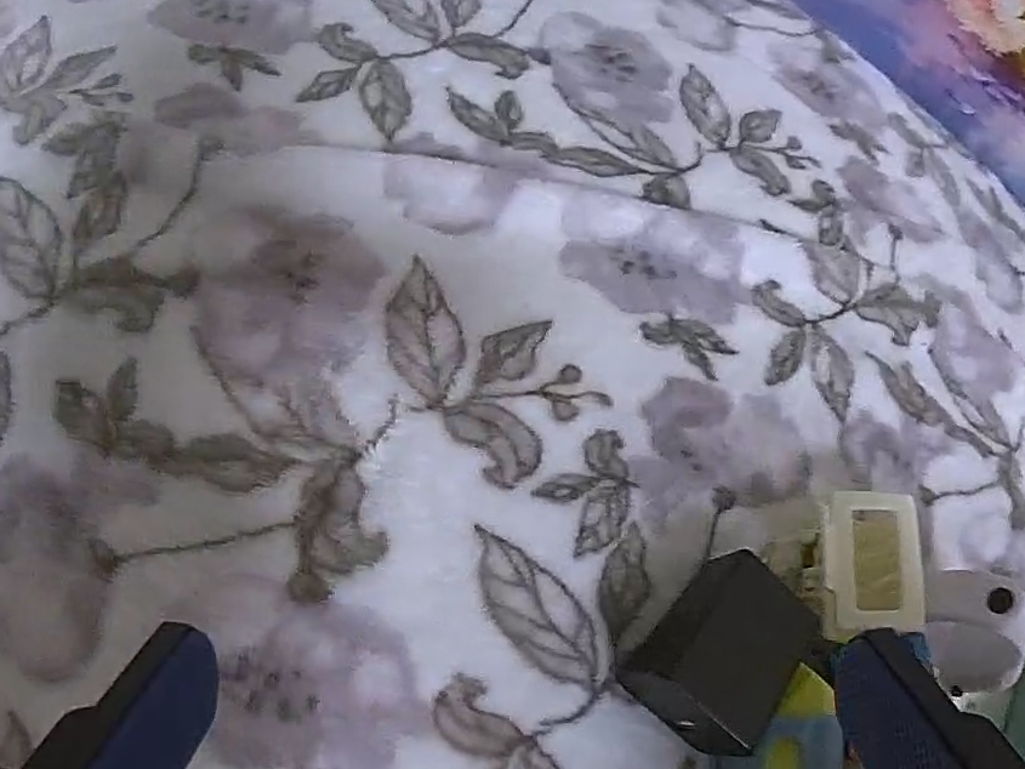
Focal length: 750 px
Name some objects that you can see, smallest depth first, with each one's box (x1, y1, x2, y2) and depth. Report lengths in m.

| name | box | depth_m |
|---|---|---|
| black box | [617, 551, 820, 757] | 0.196 |
| white plastic object | [821, 491, 926, 640] | 0.224 |

